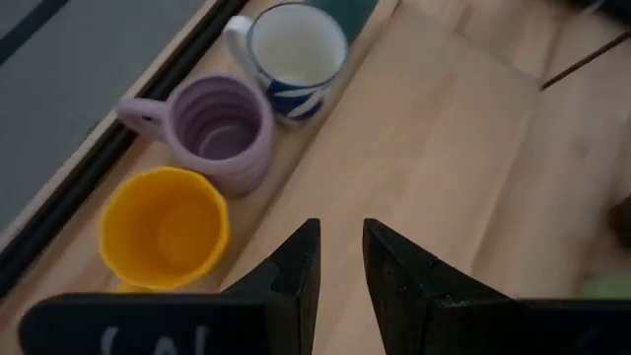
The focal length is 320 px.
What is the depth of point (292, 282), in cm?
6.4
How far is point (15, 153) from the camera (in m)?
0.895
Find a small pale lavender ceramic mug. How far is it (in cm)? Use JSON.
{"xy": [211, 121], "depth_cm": 30.7}
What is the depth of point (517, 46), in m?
0.432
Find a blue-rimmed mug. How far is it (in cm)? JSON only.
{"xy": [288, 45], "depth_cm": 25.9}
